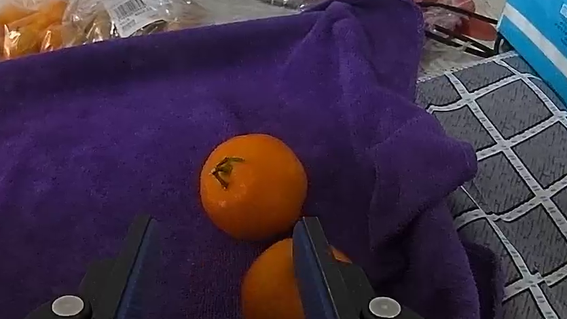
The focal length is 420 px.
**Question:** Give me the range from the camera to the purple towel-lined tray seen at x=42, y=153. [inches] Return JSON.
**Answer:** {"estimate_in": 9.0}

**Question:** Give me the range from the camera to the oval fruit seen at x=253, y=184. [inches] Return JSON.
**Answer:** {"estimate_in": 5.9}

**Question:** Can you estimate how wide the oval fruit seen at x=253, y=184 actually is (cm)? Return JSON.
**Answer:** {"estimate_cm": 4.1}

